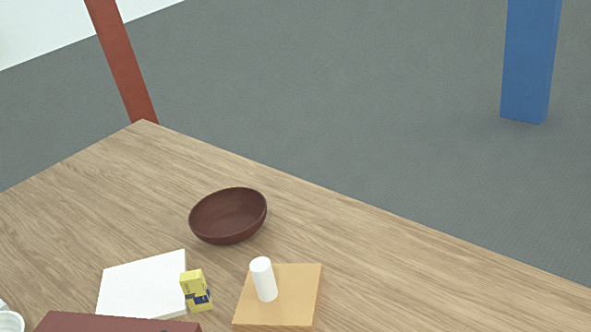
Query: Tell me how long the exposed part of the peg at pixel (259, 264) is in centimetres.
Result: Approximately 4 centimetres
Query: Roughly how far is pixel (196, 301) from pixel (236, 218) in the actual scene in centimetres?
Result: Approximately 15 centimetres
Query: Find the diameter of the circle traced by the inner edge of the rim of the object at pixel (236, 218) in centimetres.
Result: Approximately 10 centimetres
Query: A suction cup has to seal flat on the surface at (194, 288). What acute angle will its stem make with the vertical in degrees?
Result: Approximately 90 deg
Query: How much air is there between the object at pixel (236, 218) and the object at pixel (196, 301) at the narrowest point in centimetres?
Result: Approximately 7 centimetres
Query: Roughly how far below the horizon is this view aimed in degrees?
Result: Approximately 33 deg
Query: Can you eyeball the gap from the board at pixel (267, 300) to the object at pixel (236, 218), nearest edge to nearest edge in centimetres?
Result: Approximately 4 centimetres
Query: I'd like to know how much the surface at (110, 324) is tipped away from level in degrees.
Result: Approximately 0 deg
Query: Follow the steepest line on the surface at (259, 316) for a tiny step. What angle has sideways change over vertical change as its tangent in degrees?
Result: Approximately 90 deg
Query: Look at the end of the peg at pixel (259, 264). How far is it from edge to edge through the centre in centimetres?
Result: Approximately 2 centimetres
